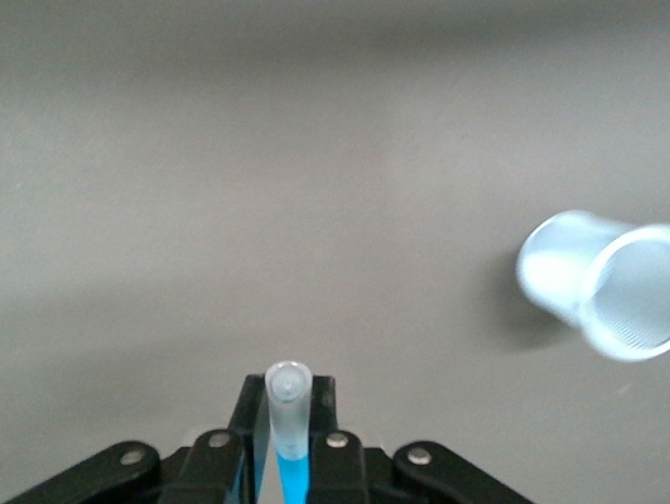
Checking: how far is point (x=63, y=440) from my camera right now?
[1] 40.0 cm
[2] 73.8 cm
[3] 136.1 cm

1

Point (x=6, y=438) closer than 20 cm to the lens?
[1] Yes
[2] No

2

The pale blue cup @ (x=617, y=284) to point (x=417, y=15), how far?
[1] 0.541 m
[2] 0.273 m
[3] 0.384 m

2

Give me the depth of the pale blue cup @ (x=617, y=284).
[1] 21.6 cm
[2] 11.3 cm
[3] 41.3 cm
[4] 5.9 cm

3

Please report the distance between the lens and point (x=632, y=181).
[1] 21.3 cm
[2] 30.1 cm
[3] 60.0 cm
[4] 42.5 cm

4

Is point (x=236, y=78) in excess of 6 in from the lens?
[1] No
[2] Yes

2

